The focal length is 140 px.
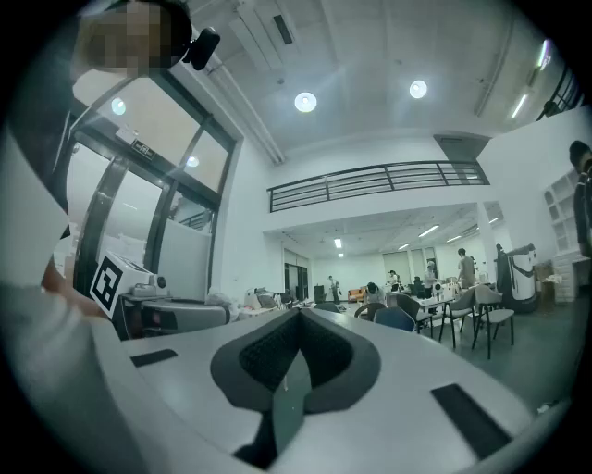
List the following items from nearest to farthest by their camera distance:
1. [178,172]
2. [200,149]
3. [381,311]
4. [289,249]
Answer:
[381,311] → [178,172] → [200,149] → [289,249]

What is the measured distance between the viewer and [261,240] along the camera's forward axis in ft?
15.989

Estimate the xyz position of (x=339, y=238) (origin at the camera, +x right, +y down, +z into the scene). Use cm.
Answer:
(179.6, 7.9, 590.8)

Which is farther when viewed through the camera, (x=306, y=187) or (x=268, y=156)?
(x=268, y=156)

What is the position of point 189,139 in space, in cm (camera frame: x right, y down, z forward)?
(-309.2, -277.7, 290.5)

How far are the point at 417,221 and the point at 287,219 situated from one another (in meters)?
5.695

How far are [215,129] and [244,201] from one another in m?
2.901

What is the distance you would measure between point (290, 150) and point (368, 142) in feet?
11.381

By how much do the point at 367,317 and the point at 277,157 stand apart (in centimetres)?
691.2

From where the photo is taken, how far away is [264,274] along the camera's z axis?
15.656ft

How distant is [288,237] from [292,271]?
2586mm

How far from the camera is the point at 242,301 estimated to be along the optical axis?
3.619m

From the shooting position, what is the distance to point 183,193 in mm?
2883

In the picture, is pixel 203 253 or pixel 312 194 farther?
pixel 312 194

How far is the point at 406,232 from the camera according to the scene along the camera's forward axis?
6370 mm

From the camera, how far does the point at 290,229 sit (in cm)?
477.8

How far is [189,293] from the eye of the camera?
2.711 meters

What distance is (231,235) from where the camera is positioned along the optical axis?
3.575 meters

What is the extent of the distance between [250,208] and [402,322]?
476.1 cm

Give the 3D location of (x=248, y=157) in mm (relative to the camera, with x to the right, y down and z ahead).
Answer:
(-1794, -2875, 4555)

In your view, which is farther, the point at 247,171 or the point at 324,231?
the point at 324,231

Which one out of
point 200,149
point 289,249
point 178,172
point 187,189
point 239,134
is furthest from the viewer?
point 289,249

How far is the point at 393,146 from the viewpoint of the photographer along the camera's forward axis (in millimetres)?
4546
